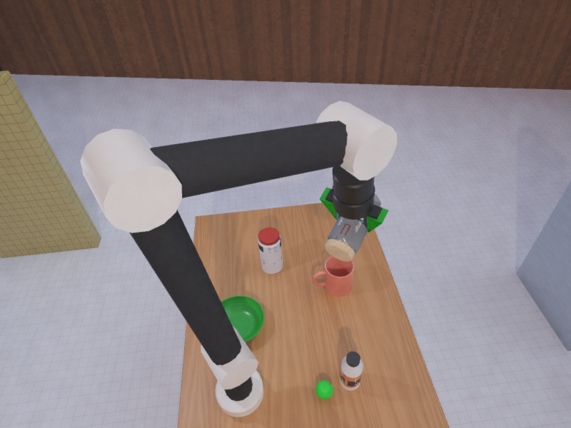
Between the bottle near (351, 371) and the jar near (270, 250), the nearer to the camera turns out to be the bottle.
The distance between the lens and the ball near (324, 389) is 87.1 centimetres.
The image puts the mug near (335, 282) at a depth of 104.5 centimetres.
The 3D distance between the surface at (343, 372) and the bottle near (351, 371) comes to 2.3 centimetres.
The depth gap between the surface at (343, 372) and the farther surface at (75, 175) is 186.2 centimetres.
